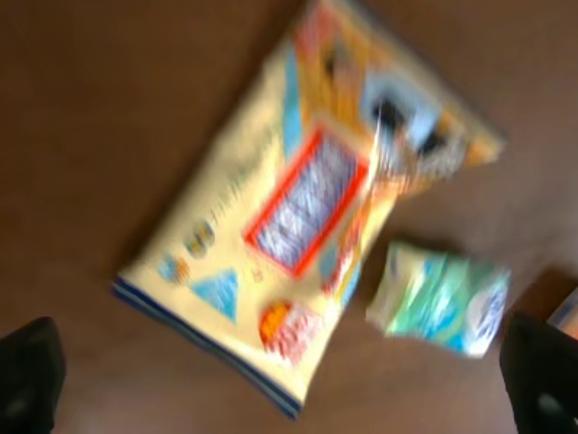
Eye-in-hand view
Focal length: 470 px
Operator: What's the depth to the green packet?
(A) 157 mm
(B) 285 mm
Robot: B
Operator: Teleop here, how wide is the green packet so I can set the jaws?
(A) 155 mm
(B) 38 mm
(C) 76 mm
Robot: C
